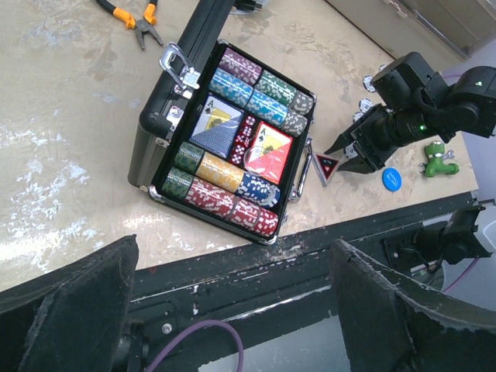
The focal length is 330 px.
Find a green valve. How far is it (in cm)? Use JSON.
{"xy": [434, 149], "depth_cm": 74.3}
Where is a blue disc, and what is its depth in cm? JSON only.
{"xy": [390, 174], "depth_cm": 69.8}
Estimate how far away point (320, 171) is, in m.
0.626
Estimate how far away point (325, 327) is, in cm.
55.3
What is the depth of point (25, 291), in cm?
8.4
